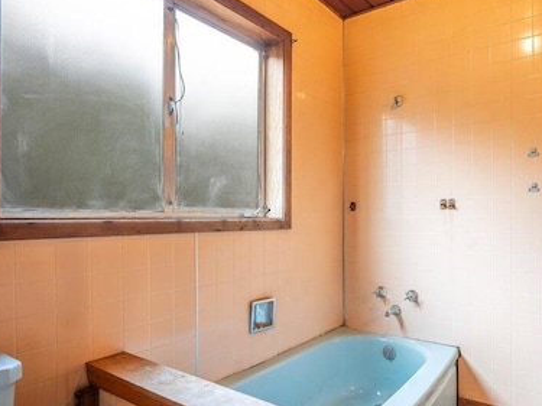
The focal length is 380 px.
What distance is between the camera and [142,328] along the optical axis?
1.51m

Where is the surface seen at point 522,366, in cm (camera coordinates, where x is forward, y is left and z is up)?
(183, -132, -86)

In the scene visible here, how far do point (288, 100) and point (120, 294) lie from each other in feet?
4.21

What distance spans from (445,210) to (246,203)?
3.72 ft

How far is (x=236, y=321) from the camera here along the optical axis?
6.05 feet

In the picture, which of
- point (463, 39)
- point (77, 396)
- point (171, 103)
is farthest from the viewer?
point (463, 39)

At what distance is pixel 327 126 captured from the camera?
7.94ft

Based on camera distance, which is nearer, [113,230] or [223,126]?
[113,230]

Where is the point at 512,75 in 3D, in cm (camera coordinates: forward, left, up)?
(187, -129, 68)

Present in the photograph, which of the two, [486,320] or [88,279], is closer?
[88,279]

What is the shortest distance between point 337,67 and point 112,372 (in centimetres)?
211

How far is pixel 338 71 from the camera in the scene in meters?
2.53

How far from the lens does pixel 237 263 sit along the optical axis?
1854 mm

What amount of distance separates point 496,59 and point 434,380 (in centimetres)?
170

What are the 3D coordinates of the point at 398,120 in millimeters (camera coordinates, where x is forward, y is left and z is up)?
(2298, -802, 512)

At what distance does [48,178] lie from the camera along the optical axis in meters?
1.39

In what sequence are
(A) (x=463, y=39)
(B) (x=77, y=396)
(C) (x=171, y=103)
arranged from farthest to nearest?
(A) (x=463, y=39) → (C) (x=171, y=103) → (B) (x=77, y=396)

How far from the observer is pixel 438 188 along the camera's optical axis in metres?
2.12

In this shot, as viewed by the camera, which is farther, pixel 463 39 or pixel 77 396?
pixel 463 39

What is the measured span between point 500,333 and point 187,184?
1786 mm

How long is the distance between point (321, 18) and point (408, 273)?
1688 mm

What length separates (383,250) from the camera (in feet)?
7.73

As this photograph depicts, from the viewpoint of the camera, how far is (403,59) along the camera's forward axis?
228 cm
